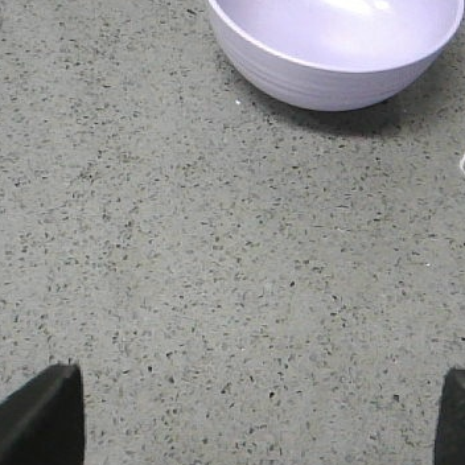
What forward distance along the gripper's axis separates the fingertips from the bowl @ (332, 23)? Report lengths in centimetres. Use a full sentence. The approach-axis offset between the TCP and the bowl @ (332, 23) is 30.3 centimetres.
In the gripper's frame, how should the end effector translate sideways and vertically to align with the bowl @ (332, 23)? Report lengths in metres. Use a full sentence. The in-plane displacement from the gripper axis to the bowl @ (332, 23) amounts to 0.043 metres right and 0.057 metres up.
